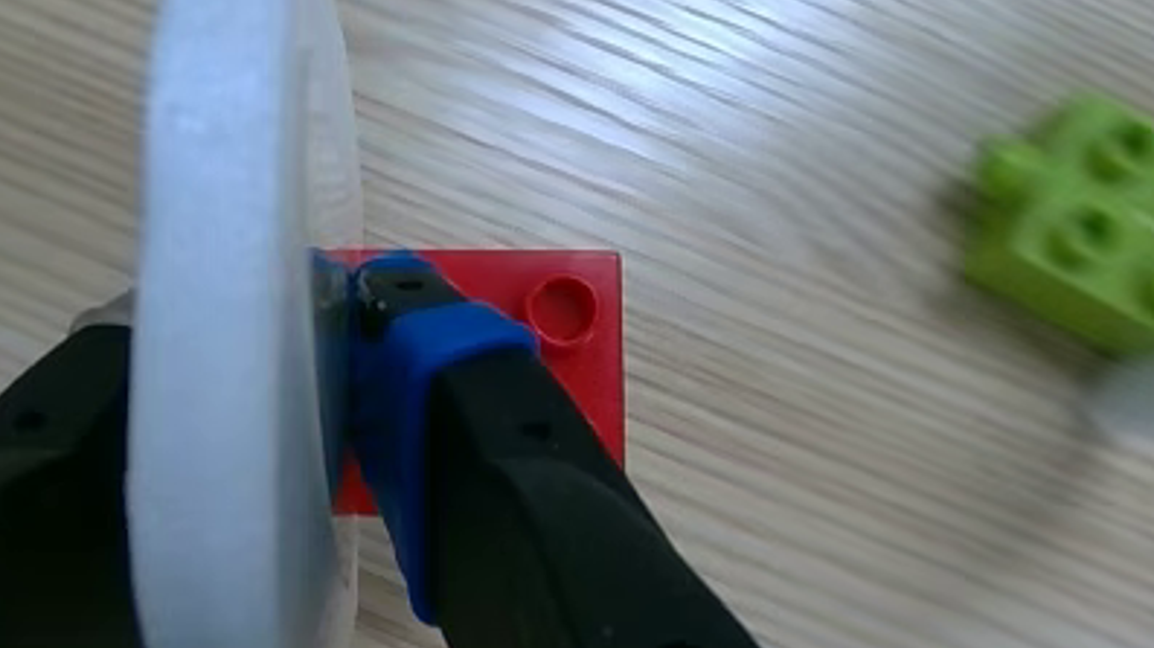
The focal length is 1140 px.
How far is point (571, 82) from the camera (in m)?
0.20
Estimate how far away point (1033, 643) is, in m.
0.19
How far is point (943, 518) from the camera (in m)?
0.20
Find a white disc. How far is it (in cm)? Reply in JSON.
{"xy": [242, 570], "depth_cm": 7.6}
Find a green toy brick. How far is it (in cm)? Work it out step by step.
Position in the image: (1114, 216)
Edge pixels: (1052, 321), (1152, 121)
Span in pixels = sqrt((1152 - 1052)^2 + (321 - 121)^2) = 224 px
Actual span ≈ 3.6 cm
Depth = focal length * actual span / span in pixels = 1140 * 3.6 / 224 = 18.3 cm
